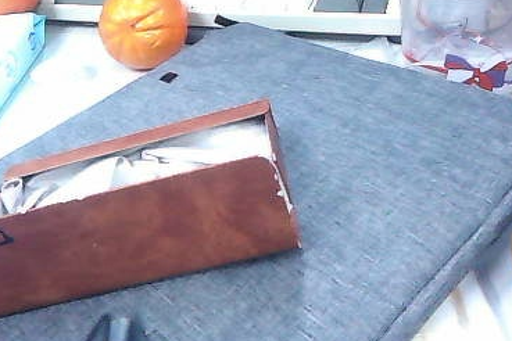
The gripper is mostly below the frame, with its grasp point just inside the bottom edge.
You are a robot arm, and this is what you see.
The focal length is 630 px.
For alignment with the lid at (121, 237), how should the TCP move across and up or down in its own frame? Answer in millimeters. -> 19 mm to the left / 126 mm down.
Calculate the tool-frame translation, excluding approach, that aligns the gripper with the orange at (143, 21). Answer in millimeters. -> 27 mm to the left / 148 mm down.
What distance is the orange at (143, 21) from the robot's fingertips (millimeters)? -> 431 mm.
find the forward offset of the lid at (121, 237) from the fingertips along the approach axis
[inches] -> 5.6 in.
